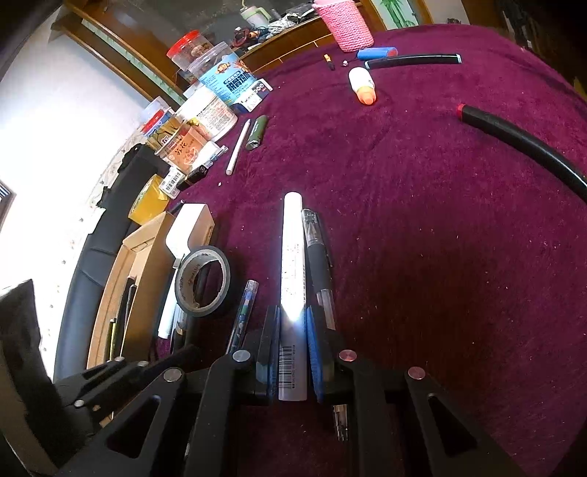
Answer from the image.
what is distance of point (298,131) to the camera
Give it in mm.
The depth is 234 millimeters.
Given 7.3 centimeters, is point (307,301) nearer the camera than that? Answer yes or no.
No.
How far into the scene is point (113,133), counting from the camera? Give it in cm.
Close to 109.3 centimeters.
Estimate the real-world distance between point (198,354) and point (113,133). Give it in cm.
roughly 182.7 centimeters
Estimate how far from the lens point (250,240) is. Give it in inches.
Close to 7.4 inches.
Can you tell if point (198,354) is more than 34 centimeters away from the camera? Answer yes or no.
No.
